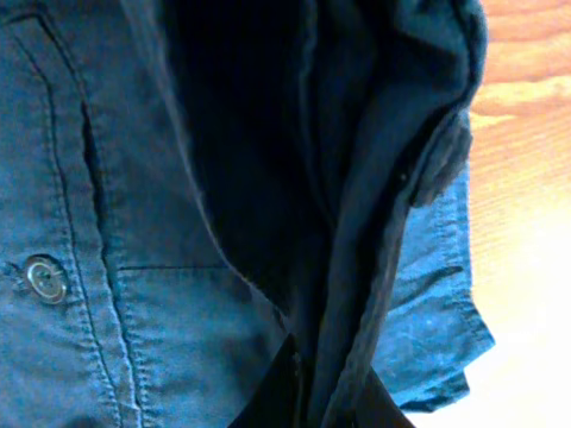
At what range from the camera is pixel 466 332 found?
27.7cm

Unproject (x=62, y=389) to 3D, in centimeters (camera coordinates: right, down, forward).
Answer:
(-12.0, 9.5, 21.9)

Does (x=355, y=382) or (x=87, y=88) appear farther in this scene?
(x=87, y=88)

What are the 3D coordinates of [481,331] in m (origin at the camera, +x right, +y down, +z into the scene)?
(0.149, 0.089, 0.281)

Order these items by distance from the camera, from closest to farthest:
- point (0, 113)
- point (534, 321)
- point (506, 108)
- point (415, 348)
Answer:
point (0, 113) → point (506, 108) → point (415, 348) → point (534, 321)

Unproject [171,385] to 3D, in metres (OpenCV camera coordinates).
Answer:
(-0.064, 0.098, 0.226)

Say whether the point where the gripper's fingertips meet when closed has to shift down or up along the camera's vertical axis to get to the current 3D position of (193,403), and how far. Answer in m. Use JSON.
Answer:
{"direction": "down", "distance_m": 0.077}

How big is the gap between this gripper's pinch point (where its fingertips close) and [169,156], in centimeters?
14.1

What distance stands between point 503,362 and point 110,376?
28.5 cm

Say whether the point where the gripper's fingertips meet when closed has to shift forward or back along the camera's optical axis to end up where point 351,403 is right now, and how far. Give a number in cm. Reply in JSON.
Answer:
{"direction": "back", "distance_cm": 3.3}

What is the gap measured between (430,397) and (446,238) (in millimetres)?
125

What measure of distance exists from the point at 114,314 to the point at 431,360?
21.3 cm

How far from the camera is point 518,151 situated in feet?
0.83

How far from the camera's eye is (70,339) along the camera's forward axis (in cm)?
21.4

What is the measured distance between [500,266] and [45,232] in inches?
11.41

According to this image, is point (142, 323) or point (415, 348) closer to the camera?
point (142, 323)

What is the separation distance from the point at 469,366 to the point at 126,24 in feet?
1.04

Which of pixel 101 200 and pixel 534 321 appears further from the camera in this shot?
pixel 534 321

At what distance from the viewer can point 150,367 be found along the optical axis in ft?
0.73

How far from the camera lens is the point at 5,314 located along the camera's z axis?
0.21m

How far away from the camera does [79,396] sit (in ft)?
0.72

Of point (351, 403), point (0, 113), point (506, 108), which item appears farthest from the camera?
point (506, 108)

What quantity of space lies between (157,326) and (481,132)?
9.16 inches

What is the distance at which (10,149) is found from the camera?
0.20 meters

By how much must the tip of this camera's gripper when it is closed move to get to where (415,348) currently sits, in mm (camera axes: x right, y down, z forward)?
(86, 63, 174)

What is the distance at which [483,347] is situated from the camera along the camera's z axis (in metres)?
0.28

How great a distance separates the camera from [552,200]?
270 mm
